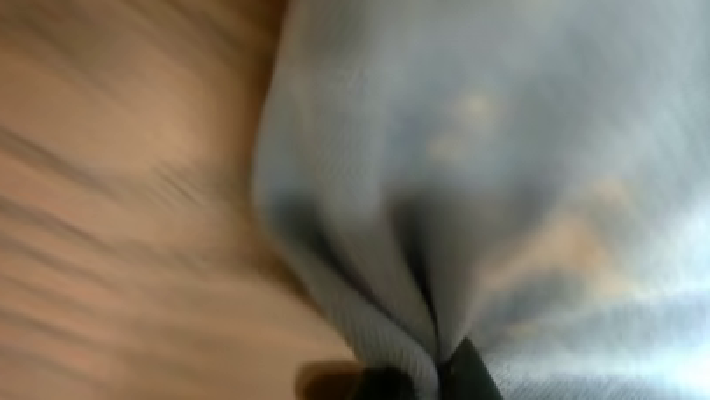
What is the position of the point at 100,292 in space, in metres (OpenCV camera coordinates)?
(-0.038, 0.014, 0.092)

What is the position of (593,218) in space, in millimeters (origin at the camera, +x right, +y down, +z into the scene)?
(36, 3, 82)

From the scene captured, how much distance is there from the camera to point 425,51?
6.9 cm

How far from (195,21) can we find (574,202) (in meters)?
0.057

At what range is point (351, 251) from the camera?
8.3 centimetres

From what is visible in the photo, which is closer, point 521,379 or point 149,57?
point 149,57

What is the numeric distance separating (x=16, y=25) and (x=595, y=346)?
0.317 feet

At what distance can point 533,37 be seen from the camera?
0.068m

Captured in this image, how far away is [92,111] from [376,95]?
3.6cm

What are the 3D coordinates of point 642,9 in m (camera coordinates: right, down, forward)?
(0.036, -0.024, 0.066)

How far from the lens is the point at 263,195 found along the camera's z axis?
81mm

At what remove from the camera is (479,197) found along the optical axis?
79 millimetres

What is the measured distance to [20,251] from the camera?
0.290 ft

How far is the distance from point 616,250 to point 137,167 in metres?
0.071

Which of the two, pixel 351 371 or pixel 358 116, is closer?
pixel 358 116

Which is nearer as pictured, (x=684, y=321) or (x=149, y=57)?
(x=149, y=57)

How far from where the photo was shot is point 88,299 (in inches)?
3.65

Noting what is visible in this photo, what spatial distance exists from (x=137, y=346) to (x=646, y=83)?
8.7cm

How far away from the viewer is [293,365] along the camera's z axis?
9.9 cm

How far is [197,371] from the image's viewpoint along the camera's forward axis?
100mm

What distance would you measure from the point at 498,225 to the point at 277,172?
3.2cm
